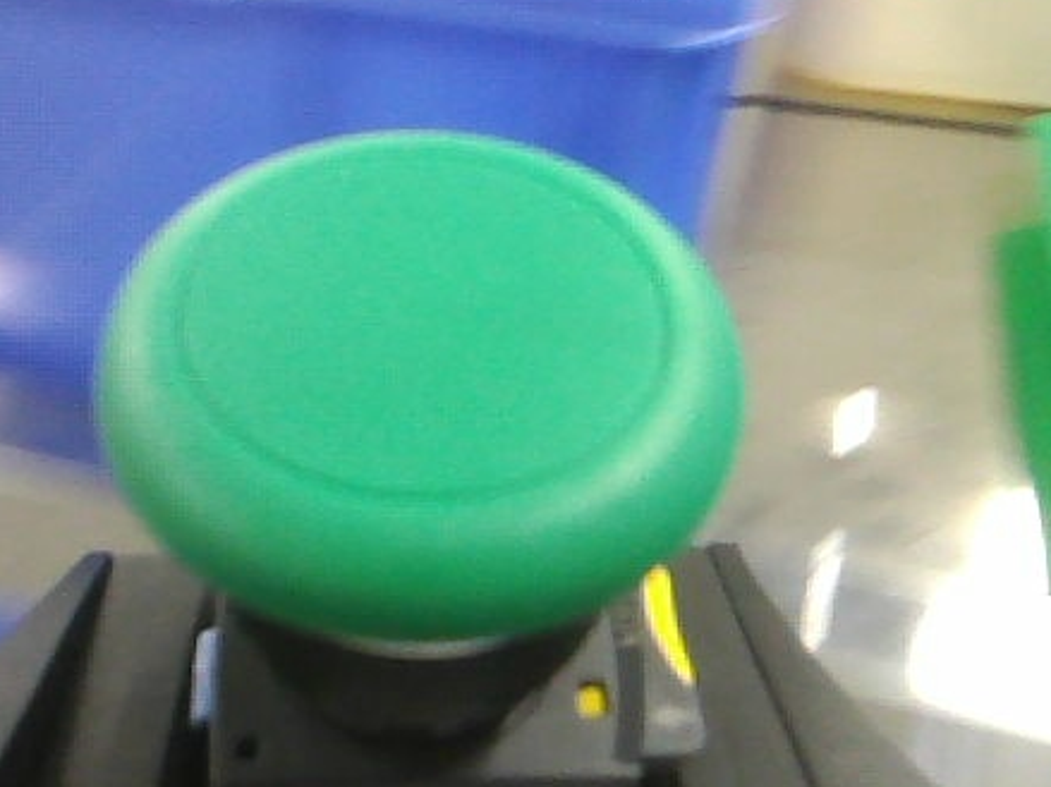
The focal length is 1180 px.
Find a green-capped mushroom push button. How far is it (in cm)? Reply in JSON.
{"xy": [420, 379], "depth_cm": 7.6}
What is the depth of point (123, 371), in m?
0.078
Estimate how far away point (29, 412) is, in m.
0.387
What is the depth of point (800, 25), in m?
0.610
